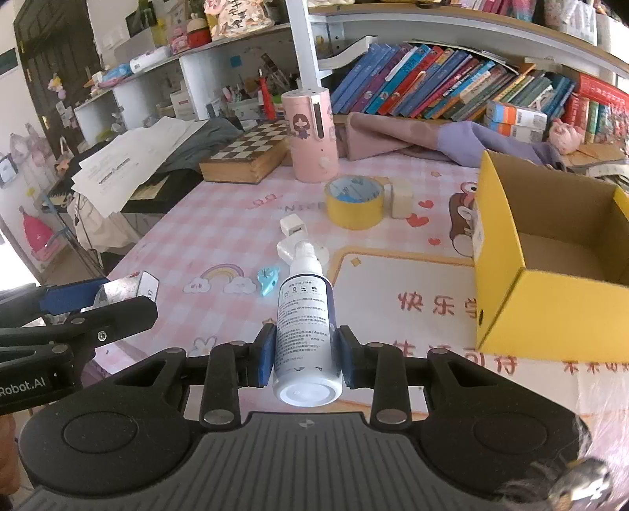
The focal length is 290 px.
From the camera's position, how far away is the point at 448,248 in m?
0.353

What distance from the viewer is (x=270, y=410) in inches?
9.52

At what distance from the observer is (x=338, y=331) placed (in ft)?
0.427

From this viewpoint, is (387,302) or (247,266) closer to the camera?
(387,302)

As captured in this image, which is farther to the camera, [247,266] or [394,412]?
[247,266]

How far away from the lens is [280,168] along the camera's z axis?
1.929ft

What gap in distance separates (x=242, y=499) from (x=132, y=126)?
1.289 metres

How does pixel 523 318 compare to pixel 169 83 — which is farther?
pixel 169 83

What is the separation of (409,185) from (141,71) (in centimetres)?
96.4

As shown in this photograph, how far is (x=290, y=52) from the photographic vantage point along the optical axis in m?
0.761

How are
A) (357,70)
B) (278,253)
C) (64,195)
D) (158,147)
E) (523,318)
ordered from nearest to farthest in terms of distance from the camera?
(523,318)
(278,253)
(357,70)
(158,147)
(64,195)

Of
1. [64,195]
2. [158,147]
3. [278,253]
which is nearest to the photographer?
[278,253]

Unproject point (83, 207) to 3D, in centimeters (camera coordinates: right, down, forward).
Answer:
(-63.4, -15.8, 65.4)

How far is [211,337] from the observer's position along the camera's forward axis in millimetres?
310

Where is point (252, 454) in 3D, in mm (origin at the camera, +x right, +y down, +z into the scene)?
(-10, 35, 45)

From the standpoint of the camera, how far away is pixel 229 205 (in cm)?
50.8

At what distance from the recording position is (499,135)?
48.3 centimetres

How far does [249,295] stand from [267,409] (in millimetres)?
145

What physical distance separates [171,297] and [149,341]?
0.071 meters

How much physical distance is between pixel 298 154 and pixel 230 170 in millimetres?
150

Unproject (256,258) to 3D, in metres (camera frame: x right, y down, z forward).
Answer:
(-0.065, -0.006, 0.394)

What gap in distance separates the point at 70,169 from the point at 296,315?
964mm

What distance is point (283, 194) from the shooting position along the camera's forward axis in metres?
0.506
